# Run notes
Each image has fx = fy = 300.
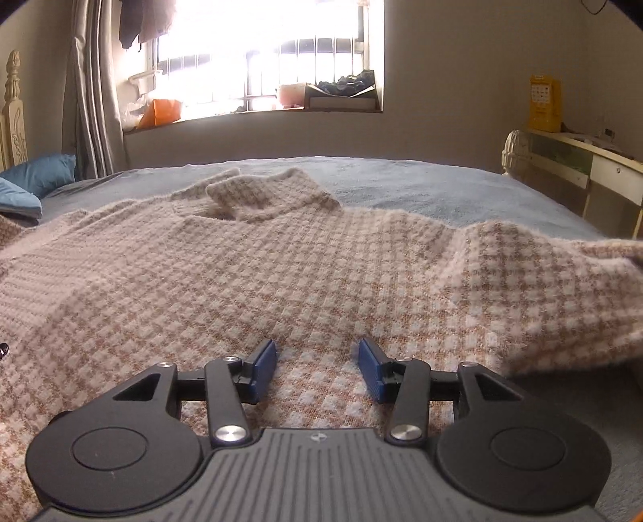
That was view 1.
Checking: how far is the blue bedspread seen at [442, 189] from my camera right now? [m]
around 0.449 metres
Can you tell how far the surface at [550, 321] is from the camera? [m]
around 0.129 metres
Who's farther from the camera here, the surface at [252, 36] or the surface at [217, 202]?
the surface at [252, 36]
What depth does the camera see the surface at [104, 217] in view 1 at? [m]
around 0.326 metres
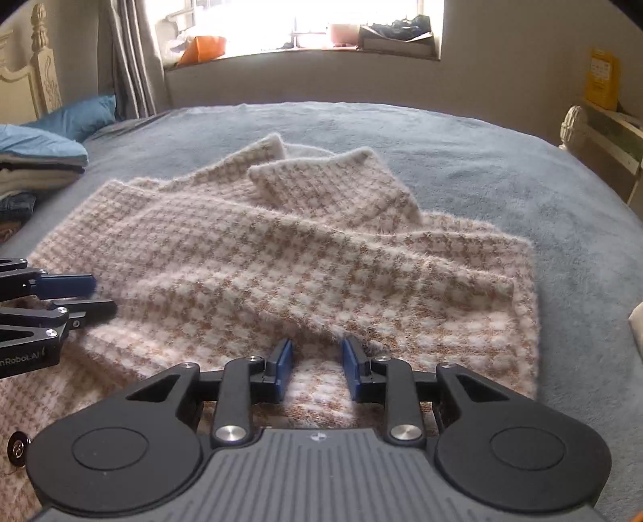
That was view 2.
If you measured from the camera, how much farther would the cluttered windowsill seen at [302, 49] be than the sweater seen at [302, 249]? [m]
around 0.942 metres
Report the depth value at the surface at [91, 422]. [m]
around 0.049 metres
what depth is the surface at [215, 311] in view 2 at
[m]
around 0.140 metres
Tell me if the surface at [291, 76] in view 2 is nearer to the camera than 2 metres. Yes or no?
yes
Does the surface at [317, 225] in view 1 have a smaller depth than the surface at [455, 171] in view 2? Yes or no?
yes
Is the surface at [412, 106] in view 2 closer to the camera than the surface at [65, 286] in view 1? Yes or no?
no
